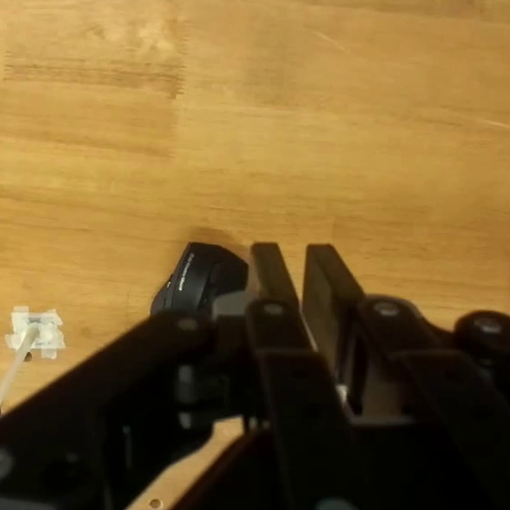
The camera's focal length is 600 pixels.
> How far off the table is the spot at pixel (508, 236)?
Roughly 0.0 cm.
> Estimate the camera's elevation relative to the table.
Roughly 47.3 cm.
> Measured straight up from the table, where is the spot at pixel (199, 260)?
Roughly 1.7 cm.
